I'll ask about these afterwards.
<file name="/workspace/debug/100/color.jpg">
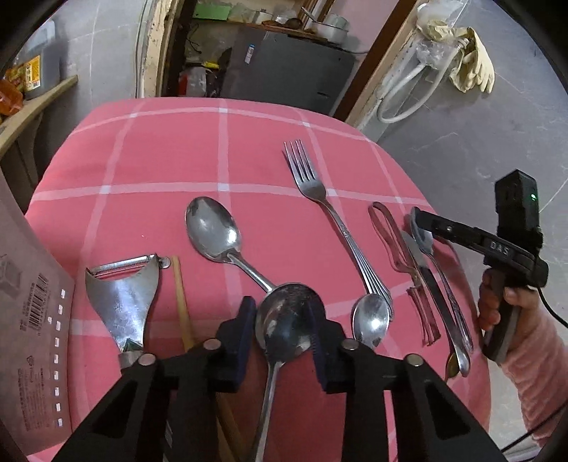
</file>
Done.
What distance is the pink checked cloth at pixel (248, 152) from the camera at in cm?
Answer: It's 18.9 cm away.
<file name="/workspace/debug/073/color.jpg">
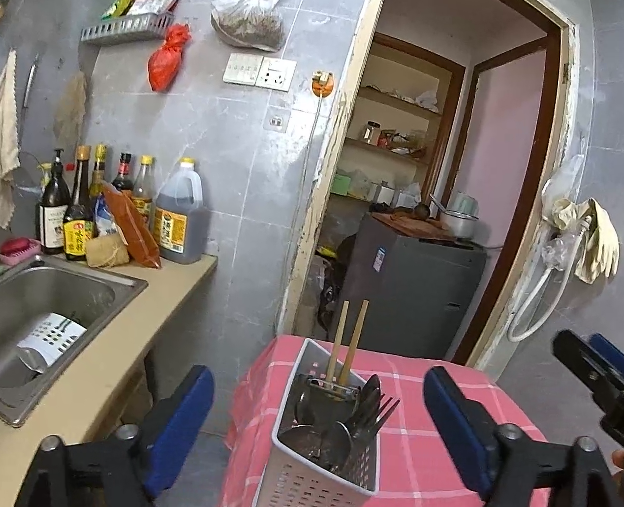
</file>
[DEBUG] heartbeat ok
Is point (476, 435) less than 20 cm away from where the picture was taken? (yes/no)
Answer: Yes
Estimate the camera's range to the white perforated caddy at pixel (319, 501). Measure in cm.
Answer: 15.3 cm or so.
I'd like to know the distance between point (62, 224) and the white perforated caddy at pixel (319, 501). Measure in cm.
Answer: 73.2 cm
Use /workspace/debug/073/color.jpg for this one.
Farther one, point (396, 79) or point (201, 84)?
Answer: I'd go with point (396, 79).
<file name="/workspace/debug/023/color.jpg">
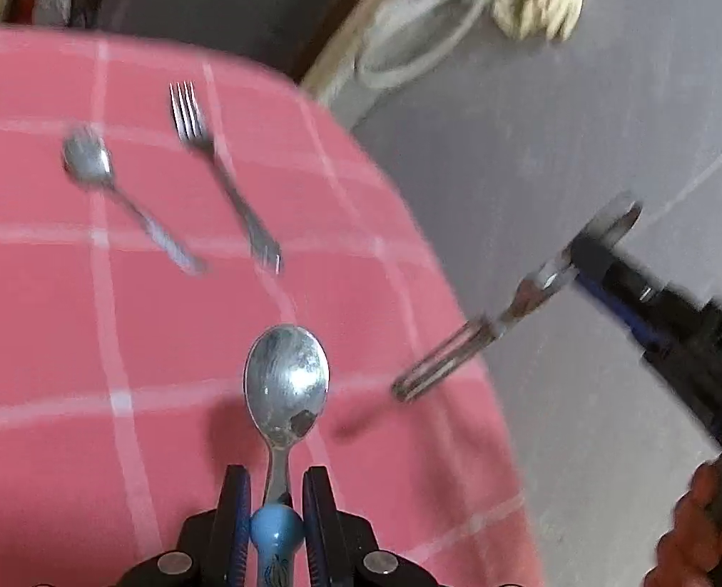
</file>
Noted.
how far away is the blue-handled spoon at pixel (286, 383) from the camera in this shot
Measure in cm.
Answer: Close to 13.4 cm.
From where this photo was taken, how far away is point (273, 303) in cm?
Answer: Around 25.6 cm.
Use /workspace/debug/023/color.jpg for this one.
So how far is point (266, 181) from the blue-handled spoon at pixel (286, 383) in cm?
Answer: They're about 23.4 cm apart.
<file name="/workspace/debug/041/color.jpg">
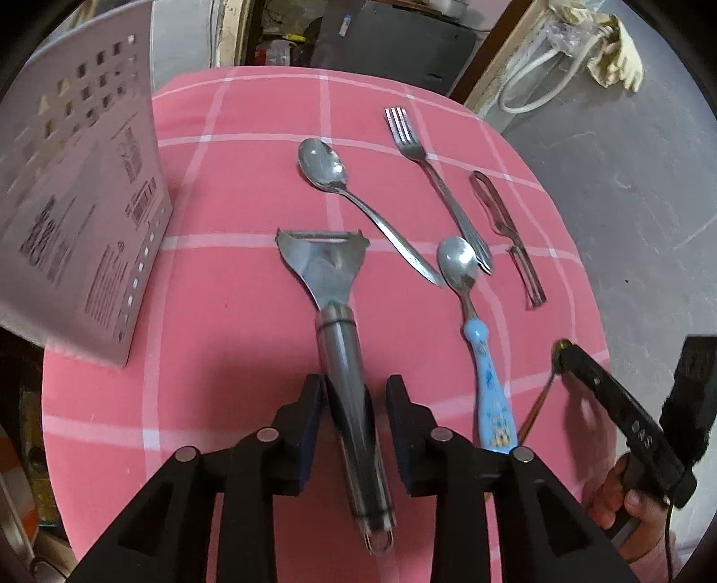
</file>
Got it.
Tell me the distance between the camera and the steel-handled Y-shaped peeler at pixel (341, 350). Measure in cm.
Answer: It's about 11.8 cm away.
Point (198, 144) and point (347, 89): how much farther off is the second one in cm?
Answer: by 5.8 cm
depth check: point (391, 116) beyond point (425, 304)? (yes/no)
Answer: Yes
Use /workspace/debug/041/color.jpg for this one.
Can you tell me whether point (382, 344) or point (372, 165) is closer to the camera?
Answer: Point (382, 344) sits closer.
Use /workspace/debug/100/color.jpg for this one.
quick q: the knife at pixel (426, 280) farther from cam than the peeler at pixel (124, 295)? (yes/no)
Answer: Yes
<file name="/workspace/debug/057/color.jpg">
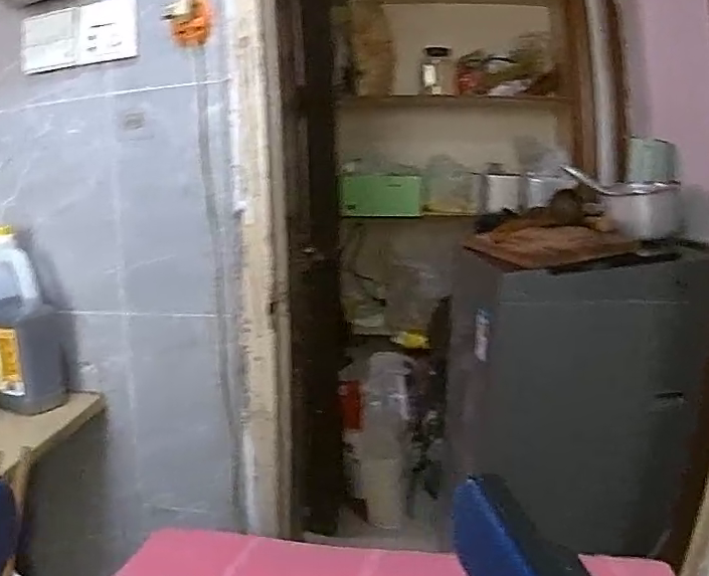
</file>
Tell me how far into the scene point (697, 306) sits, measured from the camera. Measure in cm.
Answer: Close to 110.6 cm.
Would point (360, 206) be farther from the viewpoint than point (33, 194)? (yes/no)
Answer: Yes
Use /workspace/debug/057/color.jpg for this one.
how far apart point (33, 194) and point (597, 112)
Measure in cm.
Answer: Just about 167.0 cm.
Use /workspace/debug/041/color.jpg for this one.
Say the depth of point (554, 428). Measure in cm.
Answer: Roughly 15.2 cm from the viewpoint.
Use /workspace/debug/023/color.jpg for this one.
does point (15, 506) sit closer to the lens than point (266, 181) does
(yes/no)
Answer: Yes
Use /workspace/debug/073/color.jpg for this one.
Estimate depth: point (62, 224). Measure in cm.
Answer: It's about 52.3 cm away.
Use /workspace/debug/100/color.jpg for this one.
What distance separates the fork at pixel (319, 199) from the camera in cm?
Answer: Roughly 19.2 cm.
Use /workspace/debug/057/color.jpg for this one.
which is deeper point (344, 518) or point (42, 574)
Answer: Point (344, 518) is farther.
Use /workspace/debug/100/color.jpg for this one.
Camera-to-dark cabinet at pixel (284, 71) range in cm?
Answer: 74.0 cm.
